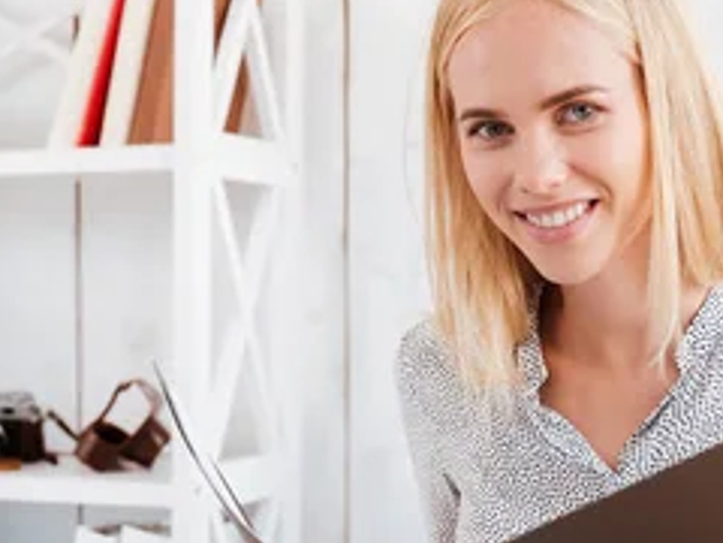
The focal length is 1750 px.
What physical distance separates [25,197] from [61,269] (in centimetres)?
12

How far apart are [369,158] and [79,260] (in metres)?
0.47

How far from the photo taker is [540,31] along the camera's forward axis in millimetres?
1498

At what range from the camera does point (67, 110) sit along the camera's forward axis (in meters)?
2.30

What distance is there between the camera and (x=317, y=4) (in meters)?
2.44

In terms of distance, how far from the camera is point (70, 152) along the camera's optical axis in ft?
7.31

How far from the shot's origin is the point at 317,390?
2.44 m

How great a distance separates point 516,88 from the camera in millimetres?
1502

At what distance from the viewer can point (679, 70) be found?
1.54 meters

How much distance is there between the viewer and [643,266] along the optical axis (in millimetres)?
1570

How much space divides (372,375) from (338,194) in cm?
25

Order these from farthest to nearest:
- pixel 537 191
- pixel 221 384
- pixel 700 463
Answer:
1. pixel 221 384
2. pixel 537 191
3. pixel 700 463

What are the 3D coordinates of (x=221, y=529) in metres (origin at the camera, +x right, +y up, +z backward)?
(-0.18, -0.33, -2.21)

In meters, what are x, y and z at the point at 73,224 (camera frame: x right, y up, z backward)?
(-0.42, 0.07, -2.57)

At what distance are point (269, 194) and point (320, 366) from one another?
0.25 meters

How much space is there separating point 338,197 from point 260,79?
0.67ft

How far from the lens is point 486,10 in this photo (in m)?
1.53

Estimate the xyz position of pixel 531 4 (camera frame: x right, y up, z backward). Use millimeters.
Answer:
(145, 228, -1511)

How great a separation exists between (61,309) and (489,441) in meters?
1.15

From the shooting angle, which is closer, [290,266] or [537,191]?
[537,191]

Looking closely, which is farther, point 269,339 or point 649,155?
point 269,339

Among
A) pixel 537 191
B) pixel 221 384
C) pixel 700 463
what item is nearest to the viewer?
pixel 700 463

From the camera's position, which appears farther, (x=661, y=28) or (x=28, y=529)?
(x=28, y=529)
